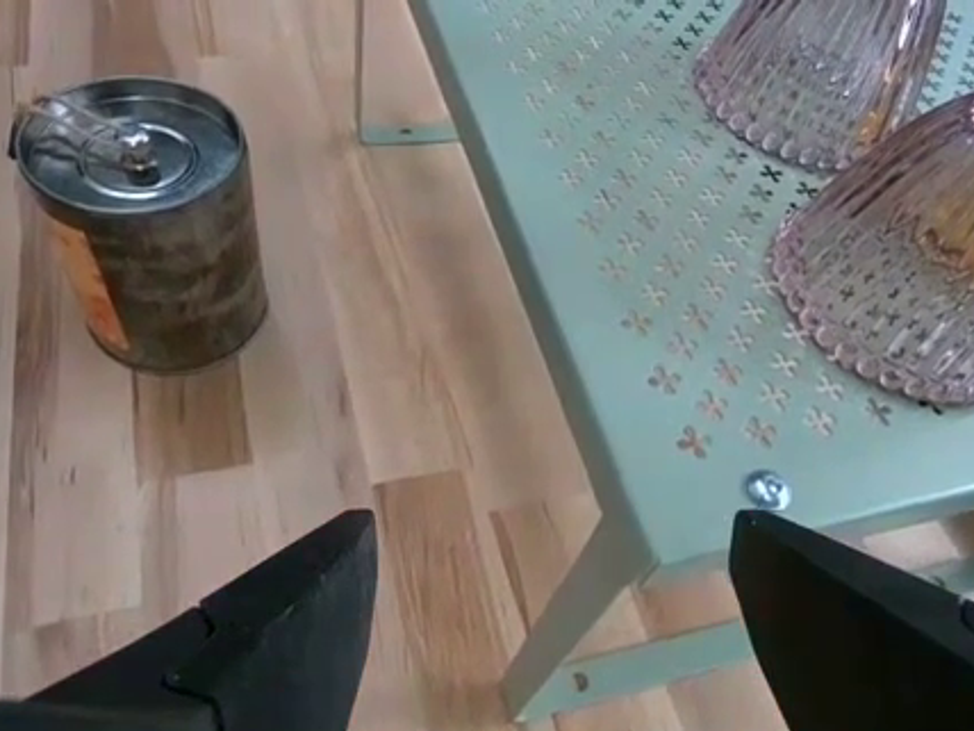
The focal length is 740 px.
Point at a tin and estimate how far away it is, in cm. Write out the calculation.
Pixel: (128, 146)
Edges: (98, 81), (223, 359)
Apparent size = √((223 − 98)² + (359 − 81)²) = 305 px
True size ≈ 11.2 cm
Distance from the camera = focal length × true size / apparent size = 740 × 11.2 / 305 = 27.2 cm
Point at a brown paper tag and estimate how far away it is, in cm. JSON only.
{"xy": [83, 269], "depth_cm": 26.4}
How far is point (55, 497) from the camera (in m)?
0.27
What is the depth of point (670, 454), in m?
0.15
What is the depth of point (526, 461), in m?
0.32
